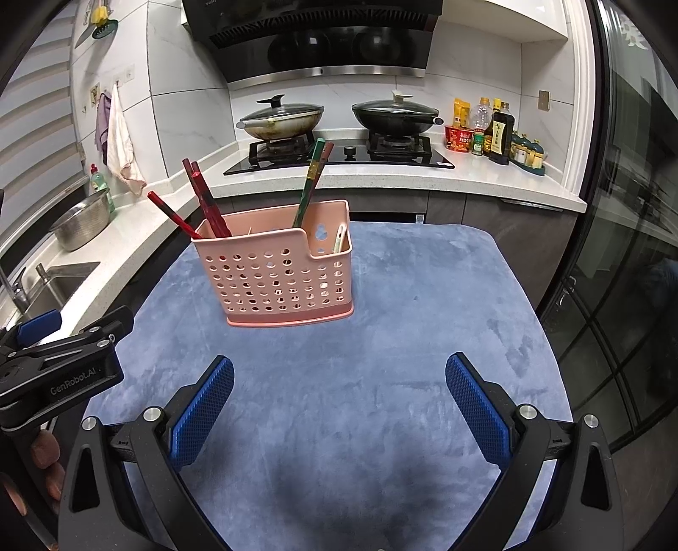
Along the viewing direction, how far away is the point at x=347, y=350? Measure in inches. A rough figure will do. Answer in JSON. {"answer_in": 13}
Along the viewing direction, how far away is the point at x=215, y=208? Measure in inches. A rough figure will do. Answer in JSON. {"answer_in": 12}
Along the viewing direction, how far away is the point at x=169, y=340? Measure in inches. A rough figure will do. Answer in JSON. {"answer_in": 13}
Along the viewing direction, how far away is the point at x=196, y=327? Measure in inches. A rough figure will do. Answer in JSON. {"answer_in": 14}
